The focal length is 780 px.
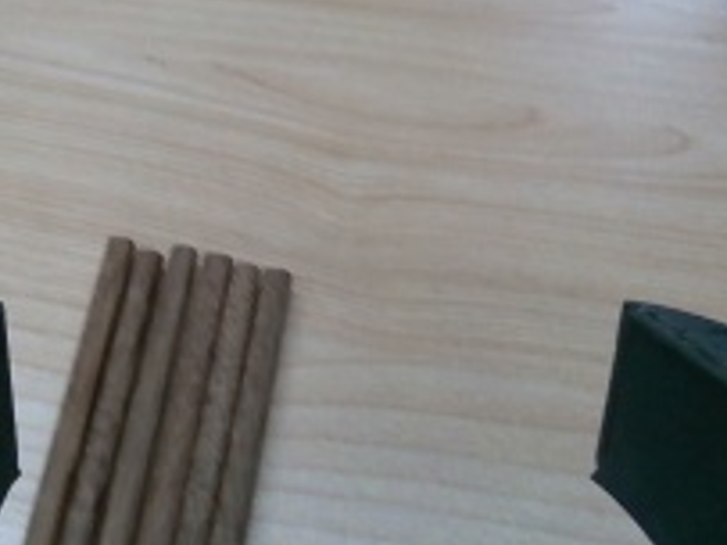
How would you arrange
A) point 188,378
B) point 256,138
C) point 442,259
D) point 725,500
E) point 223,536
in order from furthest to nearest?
point 256,138 → point 442,259 → point 188,378 → point 223,536 → point 725,500

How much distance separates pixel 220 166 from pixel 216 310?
0.054m

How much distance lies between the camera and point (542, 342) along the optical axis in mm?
190

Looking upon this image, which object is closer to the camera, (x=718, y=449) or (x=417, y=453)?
(x=718, y=449)

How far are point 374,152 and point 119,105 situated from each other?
3.04 inches

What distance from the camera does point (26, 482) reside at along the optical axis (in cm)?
15.2

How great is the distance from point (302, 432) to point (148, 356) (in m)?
0.038

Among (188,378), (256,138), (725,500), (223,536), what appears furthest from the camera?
(256,138)

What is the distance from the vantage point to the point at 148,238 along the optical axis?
19.7cm

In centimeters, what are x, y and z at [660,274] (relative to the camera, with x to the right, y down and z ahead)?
(7.2, 0.1, 20.7)

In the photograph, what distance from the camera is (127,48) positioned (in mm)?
244

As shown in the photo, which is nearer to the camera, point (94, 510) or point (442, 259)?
point (94, 510)

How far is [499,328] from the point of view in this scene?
0.627ft

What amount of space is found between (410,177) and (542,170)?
0.037m

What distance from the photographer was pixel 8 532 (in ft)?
0.477

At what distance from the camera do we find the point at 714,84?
0.258 meters

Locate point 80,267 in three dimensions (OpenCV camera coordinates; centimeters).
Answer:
(-7.1, -0.1, 18.8)

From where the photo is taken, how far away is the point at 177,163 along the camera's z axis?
214 mm

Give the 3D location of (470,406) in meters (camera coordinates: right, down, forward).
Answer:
(0.023, 0.030, 0.177)

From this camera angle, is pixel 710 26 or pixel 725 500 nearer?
pixel 725 500

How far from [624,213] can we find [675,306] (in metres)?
0.030

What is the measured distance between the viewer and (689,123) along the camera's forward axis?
0.804 ft

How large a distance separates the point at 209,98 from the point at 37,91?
2.10 inches
